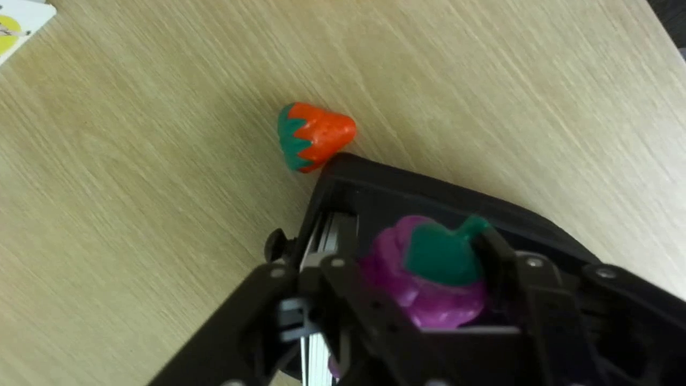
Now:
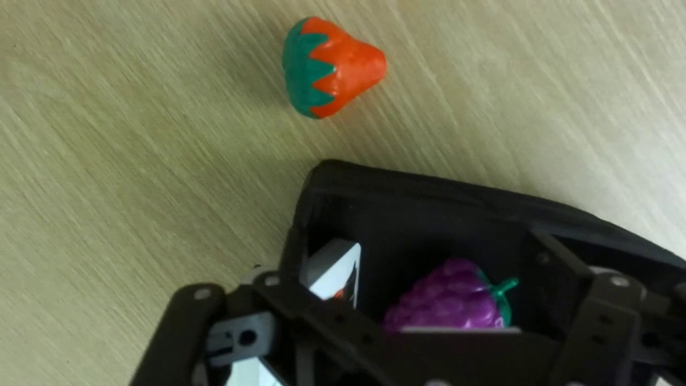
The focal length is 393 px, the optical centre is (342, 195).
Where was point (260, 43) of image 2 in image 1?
[262, 113]
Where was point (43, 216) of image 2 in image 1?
[110, 243]
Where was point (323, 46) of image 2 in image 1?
[304, 127]
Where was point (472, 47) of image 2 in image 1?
[423, 110]
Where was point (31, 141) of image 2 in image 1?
[99, 189]
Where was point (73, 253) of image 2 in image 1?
[132, 271]
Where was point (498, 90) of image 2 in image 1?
[446, 141]
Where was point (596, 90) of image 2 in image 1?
[523, 138]
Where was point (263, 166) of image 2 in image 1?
[269, 203]
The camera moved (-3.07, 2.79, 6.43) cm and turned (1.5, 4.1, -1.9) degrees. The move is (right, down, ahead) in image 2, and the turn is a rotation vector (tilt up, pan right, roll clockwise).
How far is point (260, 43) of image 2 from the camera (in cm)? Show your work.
Match in image 1: (262, 113)
Lens distortion: small
With the camera's turn undone = (262, 113) rotated by (-1.5, -4.1, 1.9) degrees = (235, 119)
Shift in y = 119 - 43 = 76 px
Pixels from centre = 119 - 195 = -76 px
Depth = (focal length * move down - pixels from centre * move ahead) / shift = (393 * 2.79 - (-76) * 6.43) / 76 = (1096.47 - (-488.68)) / 76 = 1585.15 / 76 = 20.9 cm
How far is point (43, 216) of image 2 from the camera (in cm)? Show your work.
Match in image 1: (110, 243)
Lens distortion: small
With the camera's turn undone = (110, 243) rotated by (-1.5, -4.1, 1.9) degrees = (68, 247)
Shift in y = 247 - 216 = 31 px
Pixels from centre = 247 - 195 = 52 px
Depth = (focal length * move down - pixels from centre * move ahead) / shift = (393 * 2.79 - 52 * 6.43) / 31 = (1096.47 - 334.36) / 31 = 762.11 / 31 = 24.6 cm
